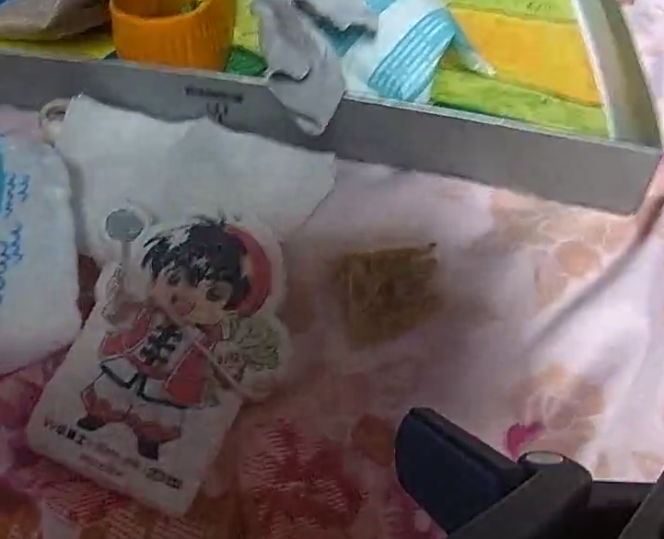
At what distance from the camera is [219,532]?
7.45 inches

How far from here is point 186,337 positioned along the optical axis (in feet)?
0.75

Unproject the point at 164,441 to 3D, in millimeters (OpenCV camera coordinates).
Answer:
(-51, 53, 205)

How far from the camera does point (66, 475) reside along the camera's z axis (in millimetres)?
194

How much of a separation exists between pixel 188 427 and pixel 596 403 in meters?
0.14

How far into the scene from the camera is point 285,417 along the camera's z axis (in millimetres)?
218

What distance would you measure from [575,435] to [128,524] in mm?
151

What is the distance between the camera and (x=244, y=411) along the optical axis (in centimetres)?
21.7

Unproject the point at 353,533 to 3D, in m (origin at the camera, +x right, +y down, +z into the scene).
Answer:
(0.008, 0.077, 0.193)

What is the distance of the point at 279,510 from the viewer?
19.6cm

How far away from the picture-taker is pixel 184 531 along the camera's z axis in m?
0.19

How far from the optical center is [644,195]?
11.85 inches

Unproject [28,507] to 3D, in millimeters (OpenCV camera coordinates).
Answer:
(-90, 72, 185)

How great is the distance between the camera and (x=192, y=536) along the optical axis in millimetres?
188

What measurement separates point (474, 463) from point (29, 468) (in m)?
0.15
